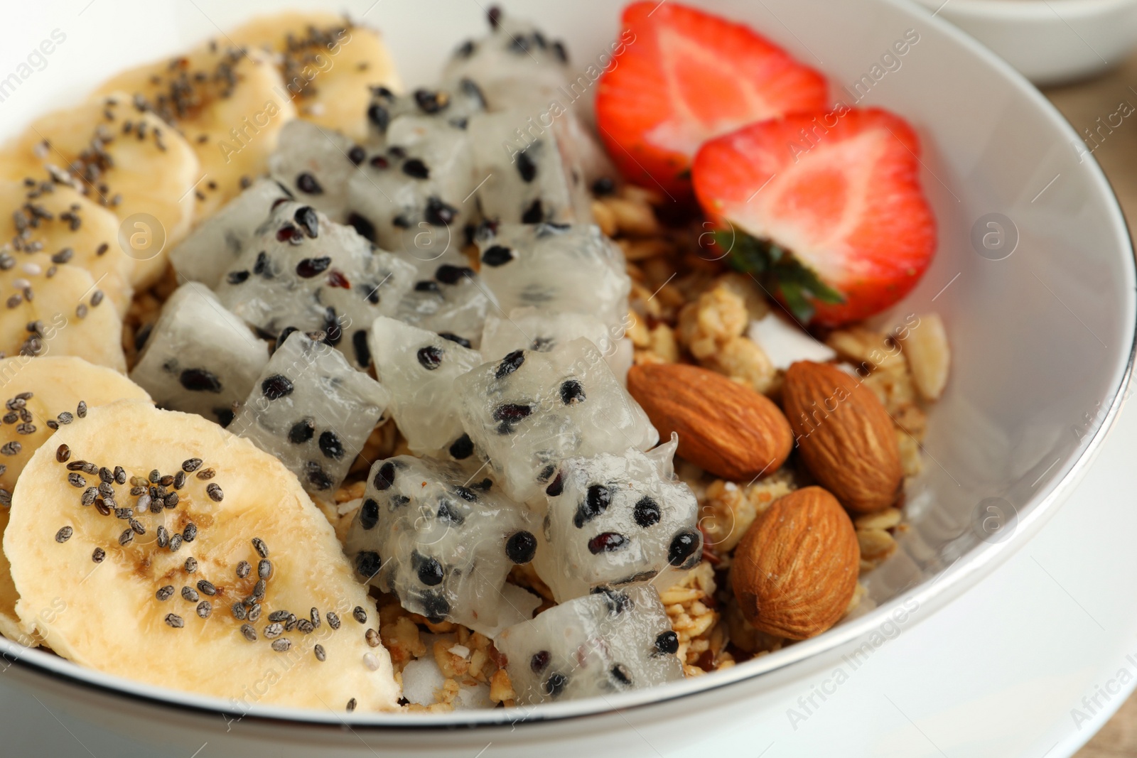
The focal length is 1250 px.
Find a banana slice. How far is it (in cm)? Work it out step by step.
Pixel: (215, 113)
Opposite edges: (172, 58), (261, 174)
Size in pixels = √((261 − 172)² + (174 − 58)²) = 146 px
True size ≈ 2.1 cm
Depth = focal length × true size ÷ size in pixels = 1250 × 2.1 ÷ 146 = 18.0 cm
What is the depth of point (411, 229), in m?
0.163
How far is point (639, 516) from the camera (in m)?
0.134
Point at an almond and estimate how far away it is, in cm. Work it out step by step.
Pixel: (713, 420)
Opposite edges: (628, 371), (784, 459)
Size in pixels = √((784 − 628)² + (459 − 371)²) = 179 px
True size ≈ 2.2 cm
Depth = focal length × true size ÷ size in pixels = 1250 × 2.2 ÷ 179 = 15.4 cm
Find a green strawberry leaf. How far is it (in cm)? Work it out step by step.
Pixel: (777, 272)
Opposite edges: (715, 232), (838, 303)
Size in pixels = √((838 − 715)² + (303 − 232)²) = 142 px
True size ≈ 1.9 cm
Depth = focal length × true size ÷ size in pixels = 1250 × 1.9 ÷ 142 = 16.7 cm
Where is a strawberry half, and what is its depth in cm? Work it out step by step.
Pixel: (822, 208)
Opposite edges: (702, 149), (927, 263)
Size in pixels = √((927 − 702)² + (263 − 149)²) = 252 px
True size ≈ 3.5 cm
Depth = focal length × true size ÷ size in pixels = 1250 × 3.5 ÷ 252 = 17.4 cm
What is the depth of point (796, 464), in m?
0.159
